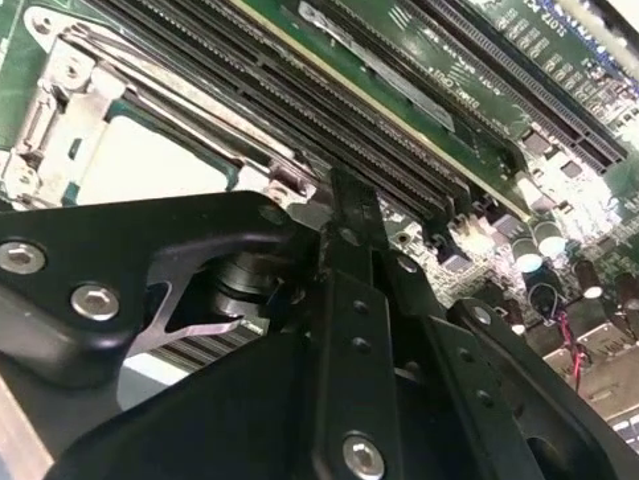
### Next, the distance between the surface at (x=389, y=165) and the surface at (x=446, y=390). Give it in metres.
approx 0.091 m

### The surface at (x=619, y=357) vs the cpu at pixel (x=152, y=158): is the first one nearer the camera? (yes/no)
no

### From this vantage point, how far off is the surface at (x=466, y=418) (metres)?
The surface at (x=466, y=418) sits about 0.077 m away.

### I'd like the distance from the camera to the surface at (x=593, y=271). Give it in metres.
Looks like 0.180 m.

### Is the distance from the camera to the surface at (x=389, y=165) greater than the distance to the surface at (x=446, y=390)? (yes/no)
yes

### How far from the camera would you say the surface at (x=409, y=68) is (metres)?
0.142 m.

